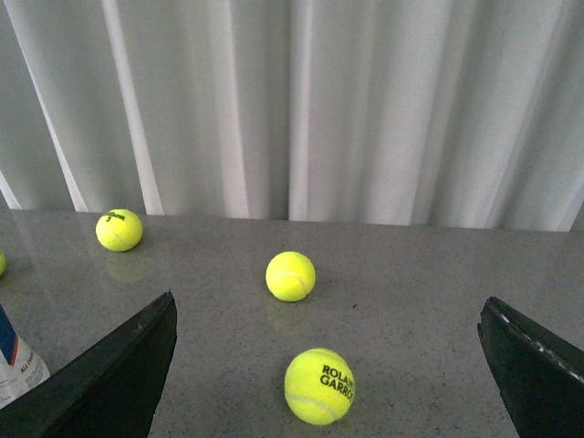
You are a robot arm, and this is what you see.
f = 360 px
Width of the ball seen at [319, 382] please. (in centimeters) Spell it out.
Seven centimetres.
From this vantage point, how far off is the ball seen at [319, 382], in centimeters? Spell it out.
Thirty-three centimetres.
